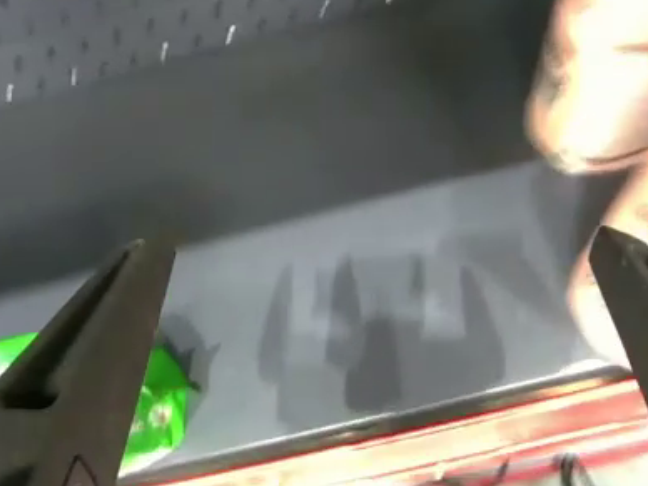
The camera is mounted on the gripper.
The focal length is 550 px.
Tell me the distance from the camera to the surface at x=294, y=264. 343 millimeters
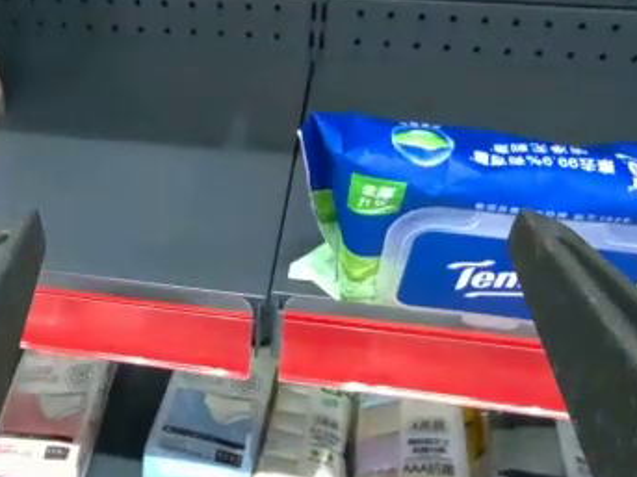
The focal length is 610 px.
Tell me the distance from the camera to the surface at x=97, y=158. 417 millimeters
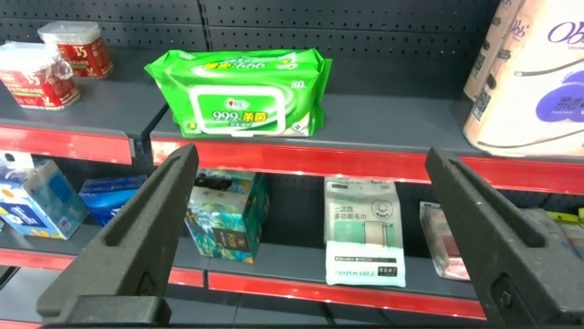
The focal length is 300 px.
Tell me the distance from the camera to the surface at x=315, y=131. 416 millimeters
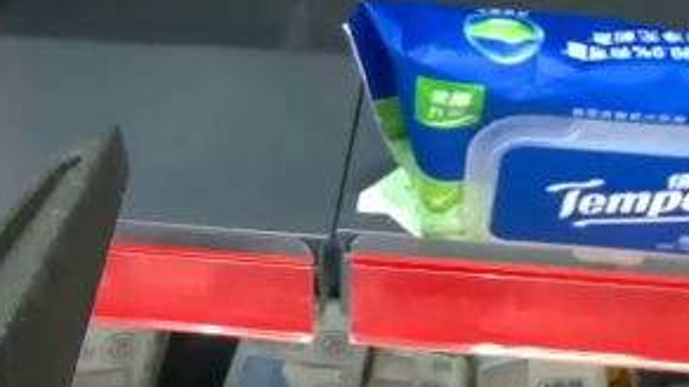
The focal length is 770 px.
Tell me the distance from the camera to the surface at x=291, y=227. 344 millimeters
